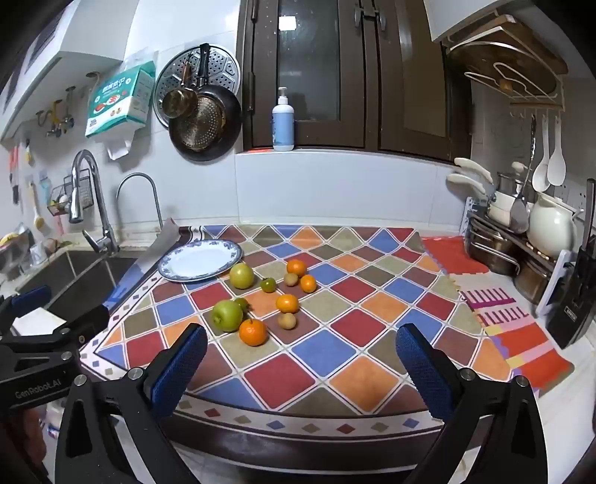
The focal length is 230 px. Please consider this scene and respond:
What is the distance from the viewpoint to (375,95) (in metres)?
0.54

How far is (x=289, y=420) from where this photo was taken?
207mm

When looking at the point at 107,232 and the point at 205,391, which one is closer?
the point at 205,391

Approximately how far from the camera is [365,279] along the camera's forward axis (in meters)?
0.47

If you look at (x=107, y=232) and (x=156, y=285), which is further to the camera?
(x=107, y=232)

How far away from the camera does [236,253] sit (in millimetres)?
550

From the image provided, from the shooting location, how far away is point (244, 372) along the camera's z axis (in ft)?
0.88

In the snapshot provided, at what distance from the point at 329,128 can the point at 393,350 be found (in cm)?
59.7

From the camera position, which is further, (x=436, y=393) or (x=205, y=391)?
(x=205, y=391)

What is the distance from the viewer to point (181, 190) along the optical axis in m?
0.62

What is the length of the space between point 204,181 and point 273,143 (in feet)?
0.75

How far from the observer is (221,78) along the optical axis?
463 millimetres

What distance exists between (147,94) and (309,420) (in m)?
0.85

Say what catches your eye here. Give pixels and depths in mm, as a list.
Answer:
- diamond-patterned multicolour mat [335,335]: 334 mm
- empty blue-rimmed white plate [174,274]: 470 mm
- round orange mandarin [253,331]: 303 mm
- green apple [227,315]: 319 mm
- yellow apple [241,275]: 424 mm

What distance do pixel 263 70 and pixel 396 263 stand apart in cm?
66.7

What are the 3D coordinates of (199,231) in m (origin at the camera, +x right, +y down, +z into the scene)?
(-0.310, -0.076, 0.650)

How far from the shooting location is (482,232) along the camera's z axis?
49.5cm

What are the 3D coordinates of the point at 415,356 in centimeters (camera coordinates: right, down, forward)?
(4.8, 4.3, 8.2)
